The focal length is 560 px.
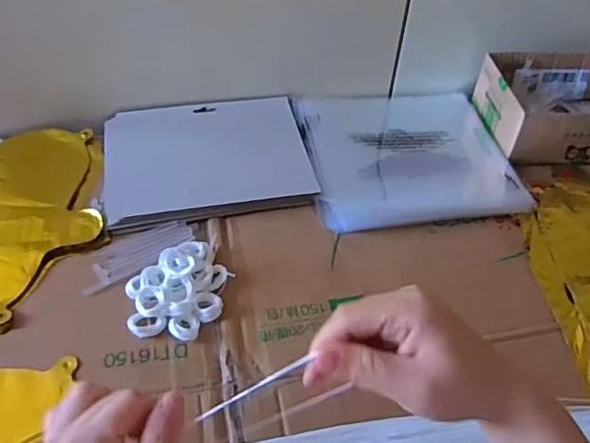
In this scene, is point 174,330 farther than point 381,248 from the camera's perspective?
No

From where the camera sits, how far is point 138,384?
0.446m

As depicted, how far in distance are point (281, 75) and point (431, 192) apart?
27.2cm

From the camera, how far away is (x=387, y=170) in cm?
60.8

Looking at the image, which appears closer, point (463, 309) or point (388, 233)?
point (463, 309)

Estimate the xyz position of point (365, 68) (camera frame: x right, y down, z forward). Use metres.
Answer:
(0.091, -0.197, 0.725)

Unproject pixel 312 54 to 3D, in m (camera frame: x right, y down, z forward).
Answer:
(0.023, -0.215, 0.728)

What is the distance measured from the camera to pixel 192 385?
0.445 meters

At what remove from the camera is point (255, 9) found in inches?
27.78

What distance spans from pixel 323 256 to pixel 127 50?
0.361m

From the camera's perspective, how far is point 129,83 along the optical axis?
0.698 meters

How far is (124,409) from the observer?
0.297m

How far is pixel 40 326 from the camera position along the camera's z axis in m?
0.476

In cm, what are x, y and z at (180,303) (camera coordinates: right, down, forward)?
(-9.5, 6.9, 47.6)

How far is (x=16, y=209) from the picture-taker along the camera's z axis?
554 mm

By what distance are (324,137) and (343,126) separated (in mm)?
34

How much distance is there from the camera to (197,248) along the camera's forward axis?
0.517 metres

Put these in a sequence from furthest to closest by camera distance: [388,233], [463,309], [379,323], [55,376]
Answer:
1. [388,233]
2. [463,309]
3. [55,376]
4. [379,323]

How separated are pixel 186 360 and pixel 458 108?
468 millimetres

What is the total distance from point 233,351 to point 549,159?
1.409ft

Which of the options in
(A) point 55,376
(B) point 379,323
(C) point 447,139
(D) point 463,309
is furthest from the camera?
(C) point 447,139

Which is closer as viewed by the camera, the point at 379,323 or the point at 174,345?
the point at 379,323

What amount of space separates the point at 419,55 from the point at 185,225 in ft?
1.187
